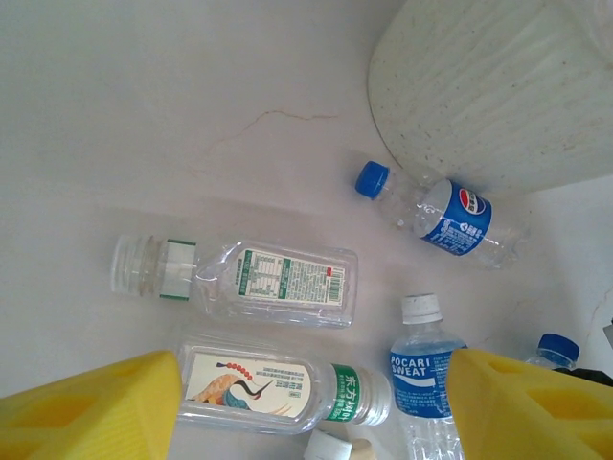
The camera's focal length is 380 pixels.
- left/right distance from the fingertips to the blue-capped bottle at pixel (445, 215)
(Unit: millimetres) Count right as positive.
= 111
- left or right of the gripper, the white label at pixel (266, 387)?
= left
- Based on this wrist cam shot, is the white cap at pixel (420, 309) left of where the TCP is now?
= no
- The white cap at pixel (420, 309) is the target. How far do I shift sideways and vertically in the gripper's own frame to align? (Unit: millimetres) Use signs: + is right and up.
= [85, -110]
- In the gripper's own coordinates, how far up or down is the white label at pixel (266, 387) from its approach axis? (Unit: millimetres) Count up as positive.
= -114
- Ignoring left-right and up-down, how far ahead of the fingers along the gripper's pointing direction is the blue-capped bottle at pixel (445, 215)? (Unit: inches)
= 8.5
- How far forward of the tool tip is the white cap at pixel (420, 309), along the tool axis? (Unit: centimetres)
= 16.8
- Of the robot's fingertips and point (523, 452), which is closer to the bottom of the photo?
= point (523, 452)
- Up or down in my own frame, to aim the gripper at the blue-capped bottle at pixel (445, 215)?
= down
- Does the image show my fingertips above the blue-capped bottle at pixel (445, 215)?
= no
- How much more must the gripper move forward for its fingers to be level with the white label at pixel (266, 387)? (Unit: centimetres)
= 9.5
